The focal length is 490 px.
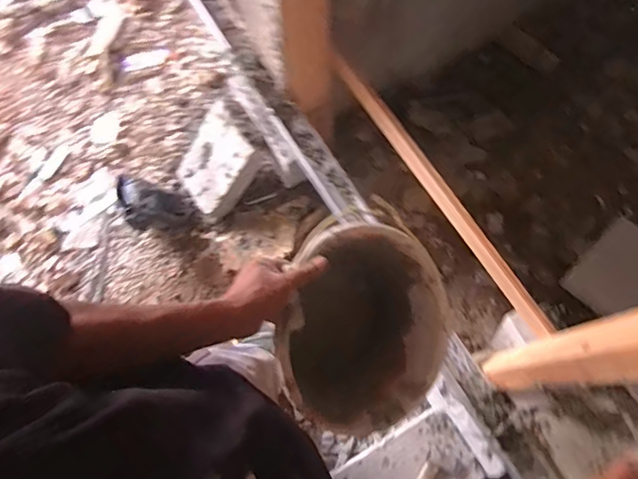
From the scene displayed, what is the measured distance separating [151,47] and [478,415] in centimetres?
153.4

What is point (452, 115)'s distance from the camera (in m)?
1.542

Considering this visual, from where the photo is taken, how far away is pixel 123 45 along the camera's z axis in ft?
5.567

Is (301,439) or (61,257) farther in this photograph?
(61,257)

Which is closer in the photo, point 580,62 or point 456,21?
point 456,21

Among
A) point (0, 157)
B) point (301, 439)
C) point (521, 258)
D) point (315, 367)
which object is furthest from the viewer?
point (0, 157)

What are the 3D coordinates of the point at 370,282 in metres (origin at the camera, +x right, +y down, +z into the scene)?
(0.101, 0.085, 0.943)

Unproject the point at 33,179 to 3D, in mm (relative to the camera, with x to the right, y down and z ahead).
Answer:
(-884, -185, 1571)

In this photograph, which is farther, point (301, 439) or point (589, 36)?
point (589, 36)

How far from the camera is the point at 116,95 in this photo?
1.653 m

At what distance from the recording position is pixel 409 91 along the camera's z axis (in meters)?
1.515

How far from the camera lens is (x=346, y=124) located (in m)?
1.370

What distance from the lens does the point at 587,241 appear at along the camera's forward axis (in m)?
1.417

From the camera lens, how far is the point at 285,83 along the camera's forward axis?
1.181m

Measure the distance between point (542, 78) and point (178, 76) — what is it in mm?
1186

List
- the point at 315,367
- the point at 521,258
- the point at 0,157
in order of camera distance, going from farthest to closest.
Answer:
the point at 0,157
the point at 521,258
the point at 315,367

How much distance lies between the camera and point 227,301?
54.8 cm

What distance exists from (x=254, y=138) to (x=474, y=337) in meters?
0.839

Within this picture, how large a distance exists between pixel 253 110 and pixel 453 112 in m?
0.636

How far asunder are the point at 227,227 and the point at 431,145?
680 mm

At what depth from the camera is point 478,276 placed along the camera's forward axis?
1.419 metres

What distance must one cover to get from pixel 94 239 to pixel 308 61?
848mm

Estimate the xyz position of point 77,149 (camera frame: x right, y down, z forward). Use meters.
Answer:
(-0.766, -0.285, 1.603)
